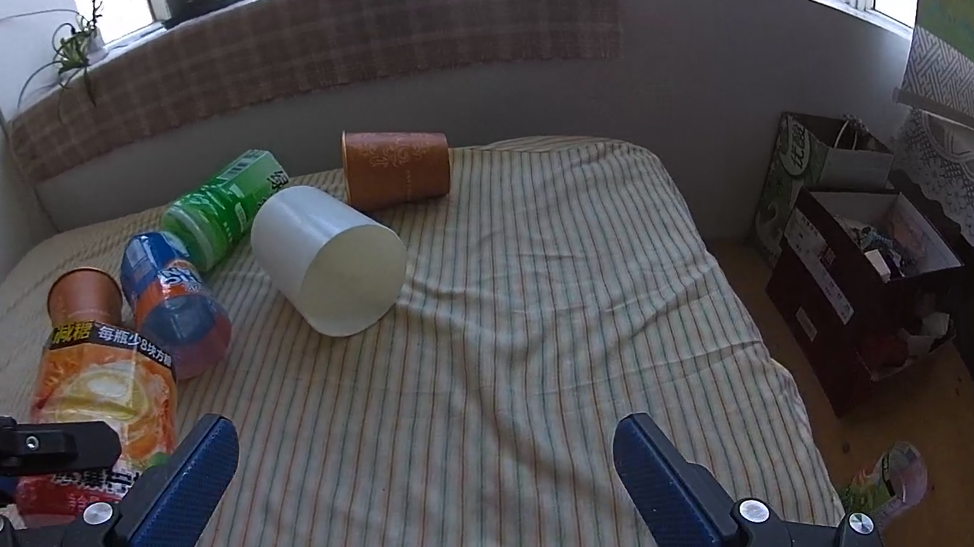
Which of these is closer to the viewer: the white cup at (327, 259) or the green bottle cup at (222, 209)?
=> The white cup is closest.
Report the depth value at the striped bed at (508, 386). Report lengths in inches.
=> Its depth is about 8.9in.
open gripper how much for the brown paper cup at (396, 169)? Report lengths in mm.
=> The brown paper cup at (396, 169): about 83mm.
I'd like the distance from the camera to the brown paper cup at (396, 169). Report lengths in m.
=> Roughly 0.335m from the viewpoint.
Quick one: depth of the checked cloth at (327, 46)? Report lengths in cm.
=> 44.5cm from the camera.
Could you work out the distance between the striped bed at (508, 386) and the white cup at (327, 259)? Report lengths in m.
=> Looks like 0.117m.
